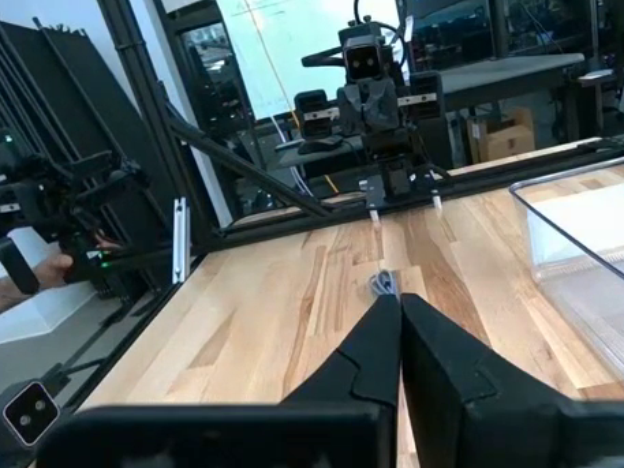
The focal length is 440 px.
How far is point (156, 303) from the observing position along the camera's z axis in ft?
2.144

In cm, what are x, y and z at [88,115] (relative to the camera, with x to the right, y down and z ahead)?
(-135.8, -72.8, 285.3)

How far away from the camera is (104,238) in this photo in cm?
88.8

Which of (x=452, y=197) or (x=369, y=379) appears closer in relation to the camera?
(x=369, y=379)

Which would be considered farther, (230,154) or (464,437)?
(230,154)

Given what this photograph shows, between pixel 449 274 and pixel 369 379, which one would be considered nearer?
pixel 369 379

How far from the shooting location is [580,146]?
2.355 feet

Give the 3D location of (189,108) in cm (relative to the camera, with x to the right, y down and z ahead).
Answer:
(-95.9, -99.5, 361.6)

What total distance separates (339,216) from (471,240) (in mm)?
258

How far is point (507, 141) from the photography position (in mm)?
2971

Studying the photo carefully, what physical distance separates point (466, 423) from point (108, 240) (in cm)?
93.1

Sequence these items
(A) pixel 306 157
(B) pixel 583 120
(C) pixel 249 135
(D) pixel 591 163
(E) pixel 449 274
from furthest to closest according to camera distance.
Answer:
(C) pixel 249 135, (B) pixel 583 120, (A) pixel 306 157, (D) pixel 591 163, (E) pixel 449 274

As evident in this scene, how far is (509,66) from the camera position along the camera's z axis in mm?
1141

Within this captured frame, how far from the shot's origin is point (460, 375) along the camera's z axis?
0.063 meters

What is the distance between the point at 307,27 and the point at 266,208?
7.595 feet

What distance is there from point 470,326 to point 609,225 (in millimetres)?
232

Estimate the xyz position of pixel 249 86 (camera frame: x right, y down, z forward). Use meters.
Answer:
(-0.422, -1.016, 3.103)

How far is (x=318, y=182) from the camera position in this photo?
1.114 meters

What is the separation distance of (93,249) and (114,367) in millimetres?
412

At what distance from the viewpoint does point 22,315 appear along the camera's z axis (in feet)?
8.726

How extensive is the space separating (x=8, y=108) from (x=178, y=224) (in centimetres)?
244.7

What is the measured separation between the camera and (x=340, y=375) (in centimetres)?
6.4

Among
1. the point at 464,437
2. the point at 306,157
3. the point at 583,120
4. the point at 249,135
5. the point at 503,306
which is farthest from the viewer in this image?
the point at 249,135
